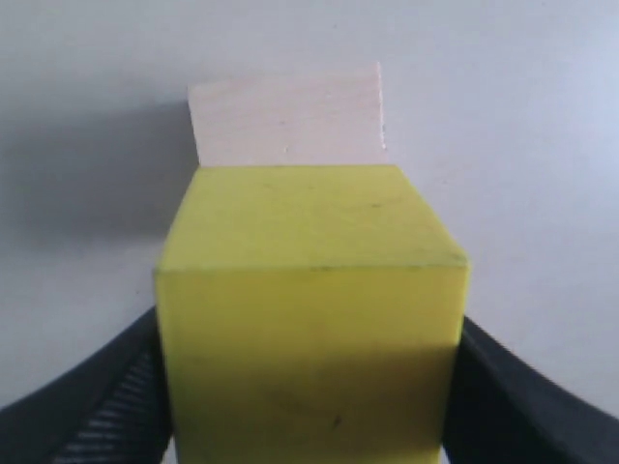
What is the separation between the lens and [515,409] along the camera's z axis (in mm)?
74

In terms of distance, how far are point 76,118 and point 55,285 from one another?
0.092 m

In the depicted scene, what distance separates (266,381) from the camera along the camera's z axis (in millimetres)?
90

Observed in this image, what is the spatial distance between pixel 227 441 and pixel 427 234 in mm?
57

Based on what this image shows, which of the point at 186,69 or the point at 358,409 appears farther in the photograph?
the point at 186,69

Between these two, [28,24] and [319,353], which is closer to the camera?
[319,353]

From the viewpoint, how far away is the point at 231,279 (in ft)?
0.266

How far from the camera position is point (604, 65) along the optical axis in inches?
12.17

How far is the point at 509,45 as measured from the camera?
0.293 meters

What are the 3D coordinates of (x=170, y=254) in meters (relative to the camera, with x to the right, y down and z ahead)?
(-0.024, 0.008, 0.084)

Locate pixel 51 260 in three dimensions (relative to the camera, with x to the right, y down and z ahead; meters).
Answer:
(-0.138, 0.027, 0.260)

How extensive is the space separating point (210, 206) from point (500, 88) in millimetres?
249

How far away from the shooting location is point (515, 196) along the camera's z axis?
0.314m

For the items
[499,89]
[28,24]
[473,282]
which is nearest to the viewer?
[28,24]

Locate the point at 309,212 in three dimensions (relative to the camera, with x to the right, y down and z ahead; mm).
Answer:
(0, 0, 103)

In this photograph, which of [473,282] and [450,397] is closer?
[450,397]

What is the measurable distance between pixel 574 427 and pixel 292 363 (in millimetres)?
46

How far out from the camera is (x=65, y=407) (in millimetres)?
70

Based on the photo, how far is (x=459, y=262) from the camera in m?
0.084

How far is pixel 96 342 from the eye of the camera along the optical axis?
0.895 feet

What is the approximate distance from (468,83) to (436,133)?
0.036 metres

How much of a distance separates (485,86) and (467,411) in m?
0.246

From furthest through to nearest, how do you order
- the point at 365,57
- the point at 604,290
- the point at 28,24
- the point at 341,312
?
1. the point at 604,290
2. the point at 365,57
3. the point at 28,24
4. the point at 341,312
